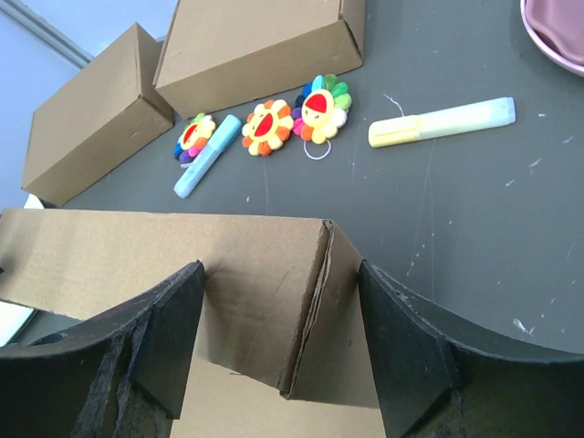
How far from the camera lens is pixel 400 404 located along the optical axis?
97 millimetres

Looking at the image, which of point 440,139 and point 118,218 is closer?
point 118,218

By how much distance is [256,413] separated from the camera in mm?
300

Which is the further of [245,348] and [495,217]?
[495,217]

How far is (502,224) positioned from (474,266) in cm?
3.8

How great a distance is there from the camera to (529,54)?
0.979 feet

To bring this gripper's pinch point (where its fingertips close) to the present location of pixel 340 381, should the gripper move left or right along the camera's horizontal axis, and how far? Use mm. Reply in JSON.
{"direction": "right", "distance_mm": 24}

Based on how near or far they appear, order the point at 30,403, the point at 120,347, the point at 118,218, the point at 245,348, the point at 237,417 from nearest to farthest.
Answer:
1. the point at 30,403
2. the point at 120,347
3. the point at 245,348
4. the point at 118,218
5. the point at 237,417

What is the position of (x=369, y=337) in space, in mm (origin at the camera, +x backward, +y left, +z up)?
(-132, -29, -43)

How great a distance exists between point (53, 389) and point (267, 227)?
95 millimetres

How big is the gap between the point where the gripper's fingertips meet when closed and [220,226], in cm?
3.3

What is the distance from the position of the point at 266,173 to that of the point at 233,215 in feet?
0.811

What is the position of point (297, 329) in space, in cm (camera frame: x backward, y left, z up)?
(-12.0, -0.2, -3.6)

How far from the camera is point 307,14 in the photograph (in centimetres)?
35.9

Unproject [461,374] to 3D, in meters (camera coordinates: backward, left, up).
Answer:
(-0.064, -0.031, -0.028)

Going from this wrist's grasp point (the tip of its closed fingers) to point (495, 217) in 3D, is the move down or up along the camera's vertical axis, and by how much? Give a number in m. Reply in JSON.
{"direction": "up", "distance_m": 0.024}

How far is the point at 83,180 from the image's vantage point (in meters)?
0.552

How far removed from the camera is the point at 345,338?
0.146 meters

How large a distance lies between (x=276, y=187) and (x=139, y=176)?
0.243 metres

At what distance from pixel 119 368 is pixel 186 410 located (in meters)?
0.310

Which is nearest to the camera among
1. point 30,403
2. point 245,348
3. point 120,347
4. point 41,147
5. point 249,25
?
point 30,403

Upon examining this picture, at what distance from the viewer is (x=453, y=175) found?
29.4 centimetres

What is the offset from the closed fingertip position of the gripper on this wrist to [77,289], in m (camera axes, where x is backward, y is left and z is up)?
(-0.038, 0.109, -0.015)

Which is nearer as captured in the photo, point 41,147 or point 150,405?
point 150,405

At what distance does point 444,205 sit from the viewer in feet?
0.949

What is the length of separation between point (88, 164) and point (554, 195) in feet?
1.871

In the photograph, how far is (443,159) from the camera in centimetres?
30.3
